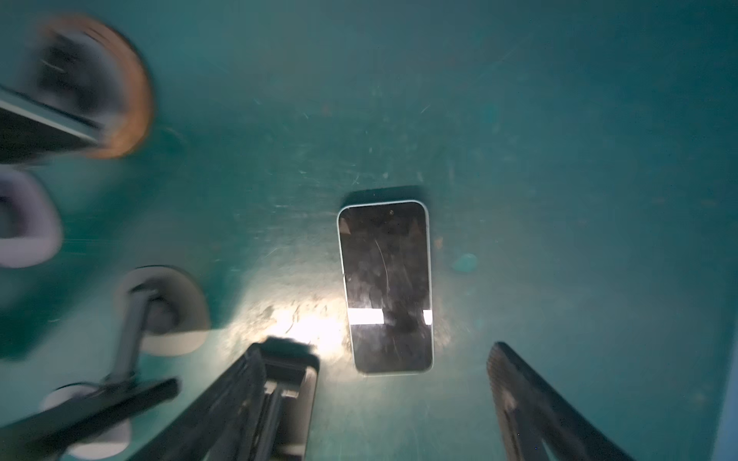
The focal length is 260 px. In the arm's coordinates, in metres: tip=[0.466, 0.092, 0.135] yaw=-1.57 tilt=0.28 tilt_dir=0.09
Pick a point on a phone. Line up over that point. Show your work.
Phone: pixel (383, 231)
Going straight down, the gripper lands at: (371, 246)
Gap right in the image ≈ 0.009 m
Gap up in the image ≈ 0.012 m
Image right, in the arm's axes = (cos(yaw), sin(yaw)) = (cos(-1.57), sin(-1.57)) = (0.001, -1.000)
Image up, in the arm's axes = (-sin(yaw), cos(yaw)) = (1.000, 0.001)
Move = gap right × image right + gap up × image up = 0.009 × (0.001, -1.000) + 0.012 × (1.000, 0.001) = (0.012, -0.009) m
Goal = tip + move = (0.466, 0.092) + (0.012, -0.009) = (0.478, 0.083) m
Length of the move = √(0.012² + (-0.009)²) = 0.015 m
Lined up before moving (within 0.02 m)? 0.015 < 0.02, so yes
